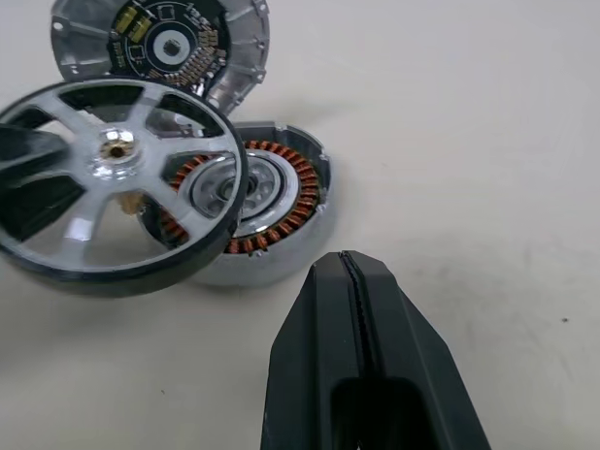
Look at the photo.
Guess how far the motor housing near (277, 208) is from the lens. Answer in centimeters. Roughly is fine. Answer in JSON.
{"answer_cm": 17}
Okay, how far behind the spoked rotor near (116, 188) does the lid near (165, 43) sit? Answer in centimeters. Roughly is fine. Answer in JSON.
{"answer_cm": 6}
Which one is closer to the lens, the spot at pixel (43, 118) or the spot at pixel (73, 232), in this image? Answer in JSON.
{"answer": "spot at pixel (73, 232)"}
